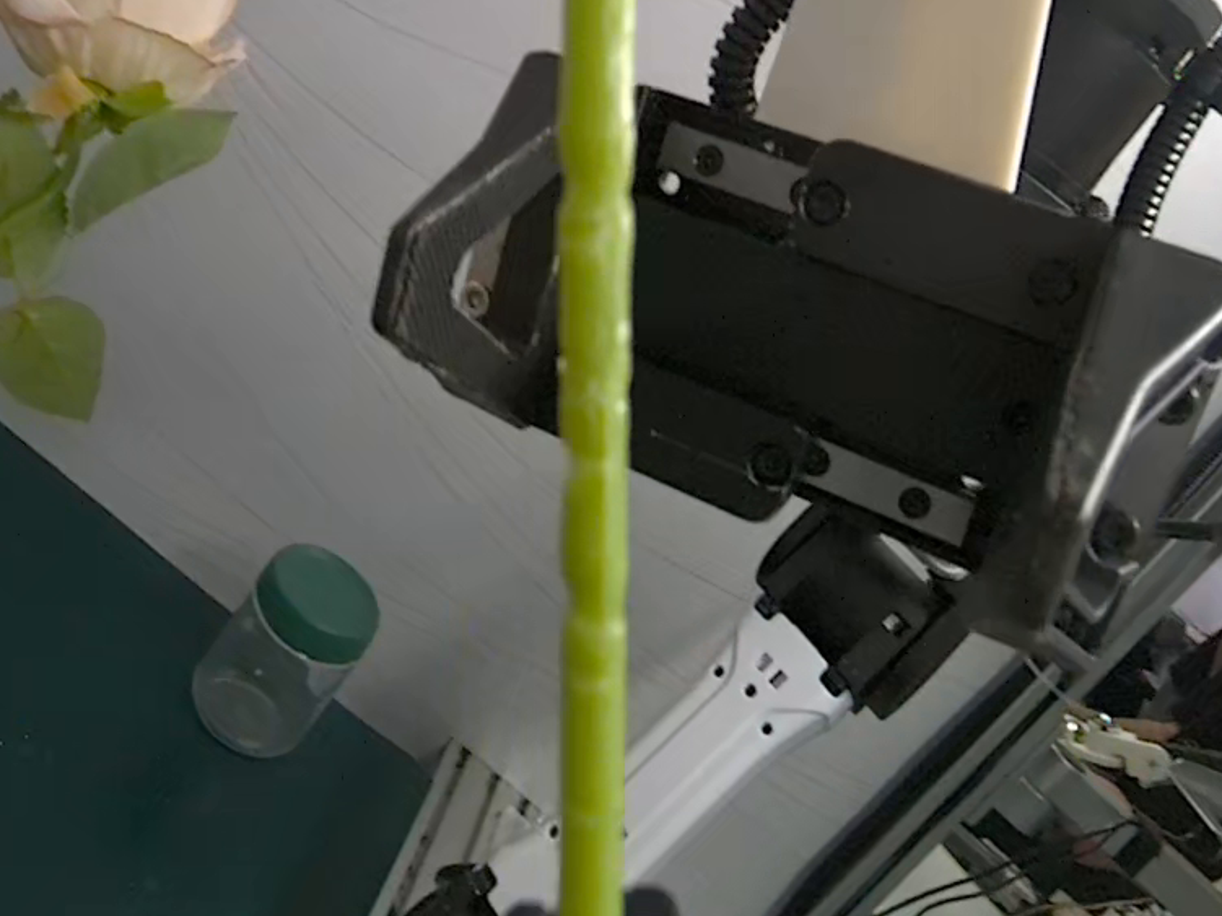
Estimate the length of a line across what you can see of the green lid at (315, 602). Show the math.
Physical span ~ 8.0 cm
Edges: (272, 559), (364, 651)
Span in pixels = sqrt((364 - 272)**2 + (651 - 559)**2) = 130 px
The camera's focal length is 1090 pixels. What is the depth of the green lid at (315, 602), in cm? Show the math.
Depth = focal length * physical span / span in pixels = 1090 * 8.0 / 130 = 67.1 cm
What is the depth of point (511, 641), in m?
0.827
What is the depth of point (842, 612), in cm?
53.2
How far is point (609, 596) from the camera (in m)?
0.077
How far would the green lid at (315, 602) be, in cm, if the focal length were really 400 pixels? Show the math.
Depth = focal length * physical span / span in pixels = 400 * 8.0 / 130 = 24.6 cm
